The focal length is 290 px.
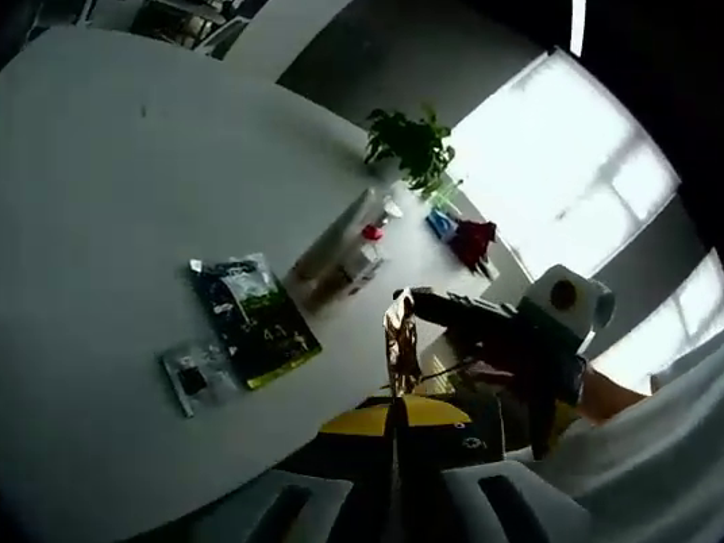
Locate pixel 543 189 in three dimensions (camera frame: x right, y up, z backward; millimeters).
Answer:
(1527, 690, -1993)

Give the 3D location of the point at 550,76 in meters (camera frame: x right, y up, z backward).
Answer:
(1.718, 1.814, -1.746)

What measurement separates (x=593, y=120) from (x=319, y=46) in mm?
3028

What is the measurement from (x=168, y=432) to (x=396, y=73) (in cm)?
318.5

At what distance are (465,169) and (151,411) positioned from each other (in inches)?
103.78

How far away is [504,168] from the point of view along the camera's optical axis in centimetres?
215.1

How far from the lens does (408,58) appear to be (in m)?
2.342

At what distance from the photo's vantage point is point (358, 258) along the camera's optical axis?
342mm

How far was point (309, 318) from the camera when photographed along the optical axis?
0.382 meters

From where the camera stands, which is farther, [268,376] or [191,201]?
[191,201]

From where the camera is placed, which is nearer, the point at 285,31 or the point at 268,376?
the point at 268,376

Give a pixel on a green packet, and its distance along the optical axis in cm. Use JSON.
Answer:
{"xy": [257, 319], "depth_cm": 31.5}

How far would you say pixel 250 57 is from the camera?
2.073 m

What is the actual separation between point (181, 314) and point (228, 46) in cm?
285.5

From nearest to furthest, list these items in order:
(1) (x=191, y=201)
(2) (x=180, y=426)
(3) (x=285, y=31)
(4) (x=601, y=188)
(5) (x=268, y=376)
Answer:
(2) (x=180, y=426)
(5) (x=268, y=376)
(1) (x=191, y=201)
(4) (x=601, y=188)
(3) (x=285, y=31)

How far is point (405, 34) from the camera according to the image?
7.437ft

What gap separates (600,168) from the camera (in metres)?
1.674

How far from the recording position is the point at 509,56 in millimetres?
1876
